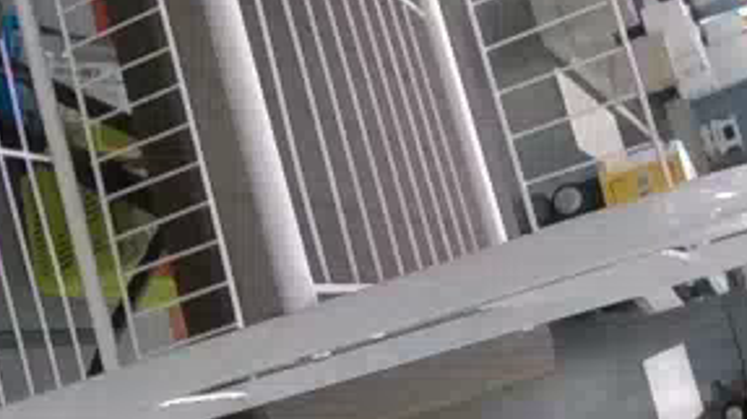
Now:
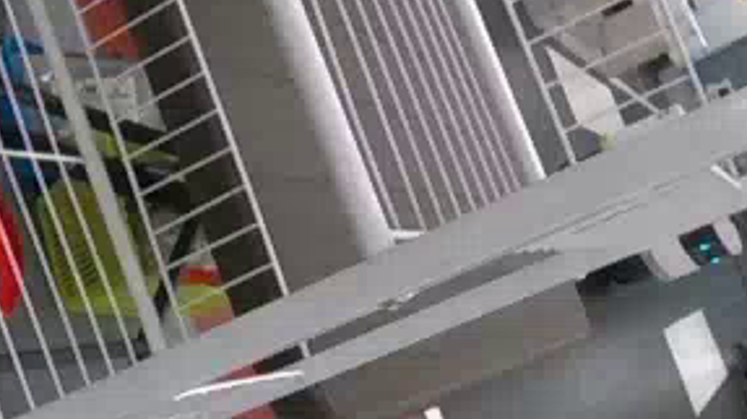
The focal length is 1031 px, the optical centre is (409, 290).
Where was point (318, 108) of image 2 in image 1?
[255, 159]
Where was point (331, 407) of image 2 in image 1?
out of view
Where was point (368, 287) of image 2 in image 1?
[286, 342]
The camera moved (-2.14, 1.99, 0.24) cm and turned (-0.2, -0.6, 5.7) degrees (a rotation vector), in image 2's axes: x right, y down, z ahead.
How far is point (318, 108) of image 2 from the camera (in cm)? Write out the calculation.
In image 1: (255, 159)
Lens distortion: small
Corrected for the turn = (255, 159) rotated by (0.2, 0.6, -5.7) degrees = (254, 171)
Parallax in x = 254 − 318 = -64 px
Pixels from centre = 254 − 409 = -155 px
Depth = (focal length × move right − pixels from centre × move ahead) / parallax = (1031 × (-2.14) − (-155) × 0.24) / (-64) = (-2206.34 − (-37.2)) / (-64) = -2169.14 / (-64) = 33.9 cm
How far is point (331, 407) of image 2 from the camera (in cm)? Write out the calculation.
In image 1: out of view, so can't triangulate
Depth ≈ 63.9 cm
